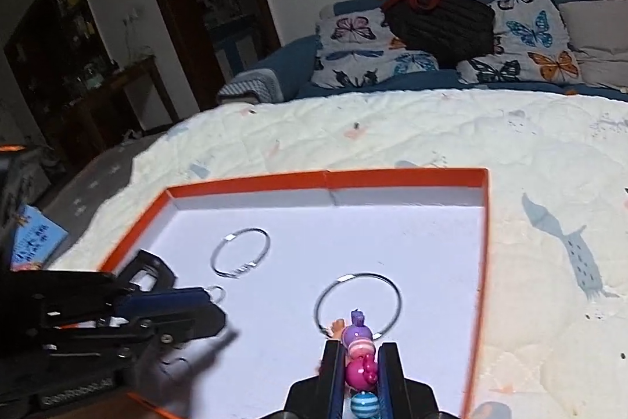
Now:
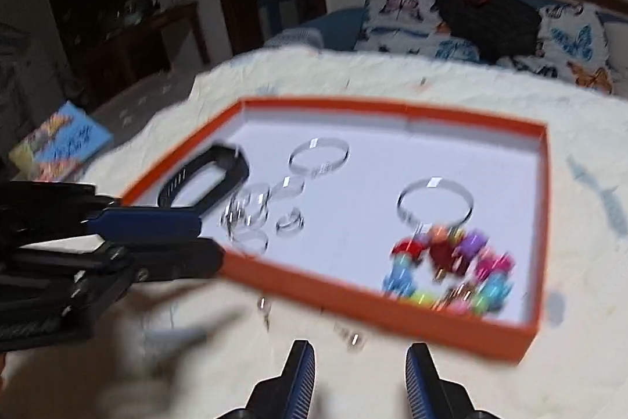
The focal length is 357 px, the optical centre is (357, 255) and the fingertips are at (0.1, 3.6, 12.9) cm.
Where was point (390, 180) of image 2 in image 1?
[312, 274]
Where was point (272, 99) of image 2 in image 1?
[195, 183]
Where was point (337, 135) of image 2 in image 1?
[258, 222]
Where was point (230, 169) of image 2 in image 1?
[157, 278]
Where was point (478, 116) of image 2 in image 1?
[406, 171]
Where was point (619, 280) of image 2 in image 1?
[590, 361]
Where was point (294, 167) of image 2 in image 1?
[216, 269]
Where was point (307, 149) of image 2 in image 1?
[228, 245]
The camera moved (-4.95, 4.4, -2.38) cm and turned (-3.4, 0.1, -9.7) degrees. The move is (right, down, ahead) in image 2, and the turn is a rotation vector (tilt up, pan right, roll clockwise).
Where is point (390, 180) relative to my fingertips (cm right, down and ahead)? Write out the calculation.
In image 1: (312, 274)
Lens distortion: small
With the camera's turn undone = (312, 274) rotated by (3.4, -0.1, 9.7) degrees = (311, 245)
Parallax in x = 311 − 390 = -79 px
Pixels from centre = 311 − 357 = -46 px
Depth = (focal length × move right − pixels from centre × move ahead) / parallax = (357 × (-4.95) − (-46) × (-2.38)) / (-79) = (-1767.15 − 109.48) / (-79) = -1876.63 / (-79) = 23.8 cm
Right of the camera = (x − centre x) × depth / focal length = (390 − 357) × 23.8 / 357 = 2.2 cm
Down from the camera = (y − centre y) × depth / focal length = (180 − 255) × 23.8 / 357 = -5.0 cm
Offset = (right, down, depth) − fingertips = (2.2, -5.0, 23.8) − (0.1, 3.6, 12.9) = (2.1, -8.6, 10.9) cm
Between the fingers? no
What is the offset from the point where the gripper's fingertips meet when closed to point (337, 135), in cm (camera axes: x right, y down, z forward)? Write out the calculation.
In image 1: (258, 222)
Lens distortion: small
With the camera's turn undone = (258, 222) rotated by (3.4, -0.1, 9.7) degrees = (265, 184)
Parallax in x = 265 − 337 = -72 px
Pixels from centre = 265 − 357 = -92 px
Depth = (focal length × move right − pixels from centre × move ahead) / parallax = (357 × (-4.95) − (-92) × (-2.38)) / (-72) = (-1767.15 − 218.96) / (-72) = -1986.11 / (-72) = 27.6 cm
Right of the camera ≈ -1.6 cm
Down from the camera ≈ -9.6 cm
Offset = (right, down, depth) − fingertips = (-1.6, -9.6, 27.6) − (0.1, 3.6, 12.9) = (-1.7, -13.2, 14.7) cm
Between the fingers? no
